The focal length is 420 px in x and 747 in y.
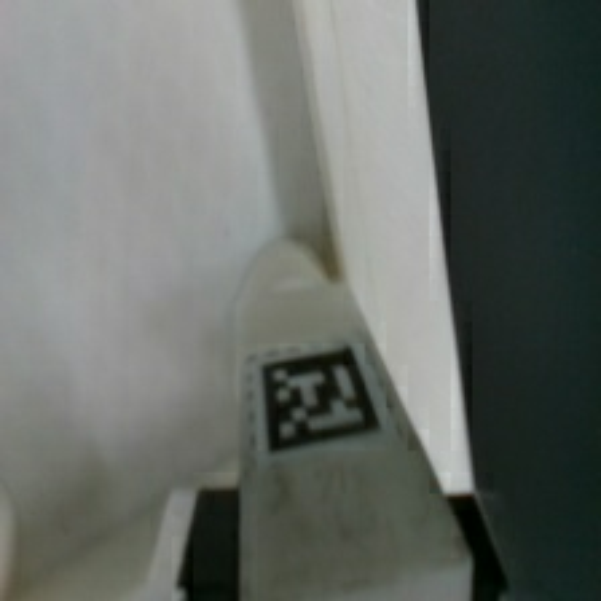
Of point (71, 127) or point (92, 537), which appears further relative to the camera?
point (92, 537)

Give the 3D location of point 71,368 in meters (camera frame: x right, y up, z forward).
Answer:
(-0.075, -0.013, 0.136)

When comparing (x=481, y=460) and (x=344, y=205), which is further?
(x=481, y=460)

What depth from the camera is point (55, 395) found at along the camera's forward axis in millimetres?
137

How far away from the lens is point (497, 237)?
151 mm

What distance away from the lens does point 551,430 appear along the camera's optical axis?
0.168 m

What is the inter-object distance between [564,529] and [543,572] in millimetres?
14

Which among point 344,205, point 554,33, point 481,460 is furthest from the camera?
point 481,460

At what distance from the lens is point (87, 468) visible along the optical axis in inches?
5.61

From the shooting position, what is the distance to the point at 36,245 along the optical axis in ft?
0.423

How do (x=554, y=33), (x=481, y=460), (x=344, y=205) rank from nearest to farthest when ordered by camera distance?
(x=344, y=205)
(x=554, y=33)
(x=481, y=460)

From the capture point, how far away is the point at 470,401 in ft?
0.528

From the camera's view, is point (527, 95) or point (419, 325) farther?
point (527, 95)

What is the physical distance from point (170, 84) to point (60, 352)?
0.196 feet

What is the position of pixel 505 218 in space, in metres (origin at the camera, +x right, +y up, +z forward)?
(0.071, 0.015, 0.150)

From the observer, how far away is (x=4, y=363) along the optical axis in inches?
5.26

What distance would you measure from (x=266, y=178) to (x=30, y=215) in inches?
2.78

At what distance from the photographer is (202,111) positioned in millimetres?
128

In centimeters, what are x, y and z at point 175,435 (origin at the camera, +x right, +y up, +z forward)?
(-4.4, -2.7, 14.5)

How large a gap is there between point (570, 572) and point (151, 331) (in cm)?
17.9

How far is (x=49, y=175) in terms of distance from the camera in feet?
0.413

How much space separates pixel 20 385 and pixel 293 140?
97mm

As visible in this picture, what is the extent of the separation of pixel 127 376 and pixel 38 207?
0.127 feet
